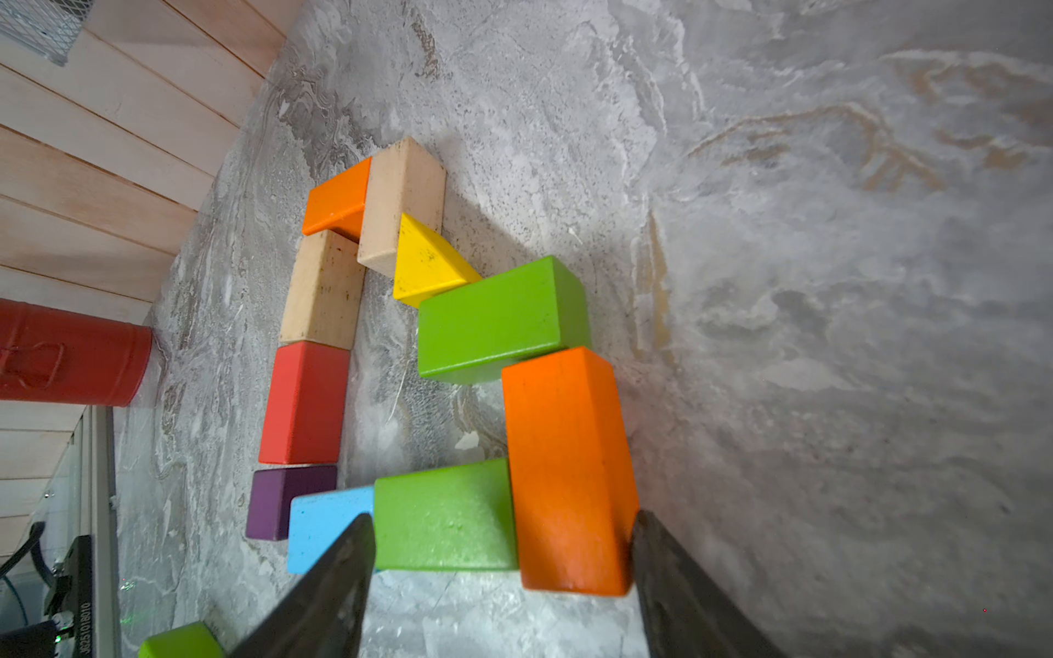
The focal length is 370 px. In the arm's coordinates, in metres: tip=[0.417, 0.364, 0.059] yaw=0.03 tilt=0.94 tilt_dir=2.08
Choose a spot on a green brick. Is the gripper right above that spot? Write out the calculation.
Green brick: at (497, 319)
Going straight down, the gripper lands at: (528, 528)
Offset right in the picture ~ -0.010 m
Offset up in the picture ~ 0.060 m
Picture right, in the arm's axes = (cos(yaw), sin(yaw)) = (cos(0.03), sin(0.03)) = (1.000, 0.030)
Picture up, in the arm's axes = (-sin(yaw), cos(yaw)) = (-0.030, 1.000)
Move = offset right * picture right + offset up * picture up = -0.010 * (1.000, 0.030) + 0.060 * (-0.030, 1.000) = (-0.012, 0.060) m
Target = tip + move = (0.417, 0.364) + (-0.012, 0.060) = (0.405, 0.424) m
Length of the move = sqrt((-0.012)**2 + 0.060**2) = 0.061 m
Lined up (within 0.02 m)? 0.061 >= 0.02, so no
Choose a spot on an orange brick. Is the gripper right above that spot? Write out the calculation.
Orange brick: at (569, 466)
Going straight down, the gripper lands at: (528, 528)
Offset right in the picture ~ 0.013 m
Offset up in the picture ~ 0.016 m
Picture right, in the arm's axes = (cos(yaw), sin(yaw)) = (cos(0.03), sin(0.03)) = (1.000, 0.030)
Picture up, in the arm's axes = (-sin(yaw), cos(yaw)) = (-0.030, 1.000)
Move = offset right * picture right + offset up * picture up = 0.013 * (1.000, 0.030) + 0.016 * (-0.030, 1.000) = (0.013, 0.016) m
Target = tip + move = (0.417, 0.364) + (0.013, 0.016) = (0.430, 0.380) m
Length of the move = sqrt(0.013**2 + 0.016**2) = 0.021 m
Lined up (within 0.02 m)? 0.021 >= 0.02, so no
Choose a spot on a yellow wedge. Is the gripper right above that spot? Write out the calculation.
Yellow wedge: at (426, 265)
Going straight down, the gripper lands at: (528, 528)
Offset right in the picture ~ -0.045 m
Offset up in the picture ~ 0.089 m
Picture right, in the arm's axes = (cos(yaw), sin(yaw)) = (cos(0.03), sin(0.03)) = (1.000, 0.030)
Picture up, in the arm's axes = (-sin(yaw), cos(yaw)) = (-0.030, 1.000)
Move = offset right * picture right + offset up * picture up = -0.045 * (1.000, 0.030) + 0.089 * (-0.030, 1.000) = (-0.048, 0.088) m
Target = tip + move = (0.417, 0.364) + (-0.048, 0.088) = (0.369, 0.452) m
Length of the move = sqrt((-0.048)**2 + 0.088**2) = 0.100 m
Lined up (within 0.02 m)? 0.100 >= 0.02, so no
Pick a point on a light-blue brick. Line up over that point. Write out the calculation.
Light-blue brick: at (324, 525)
Going straight down, the gripper lands at: (528, 528)
Offset right in the picture ~ -0.096 m
Offset up in the picture ~ -0.007 m
Picture right, in the arm's axes = (cos(yaw), sin(yaw)) = (cos(0.03), sin(0.03)) = (1.000, 0.030)
Picture up, in the arm's axes = (-sin(yaw), cos(yaw)) = (-0.030, 1.000)
Move = offset right * picture right + offset up * picture up = -0.096 * (1.000, 0.030) + (-0.007) * (-0.030, 1.000) = (-0.096, -0.010) m
Target = tip + move = (0.417, 0.364) + (-0.096, -0.010) = (0.321, 0.354) m
Length of the move = sqrt((-0.096)**2 + (-0.010)**2) = 0.097 m
Lined up before the move (within 0.02 m)? 0.097 >= 0.02, so no
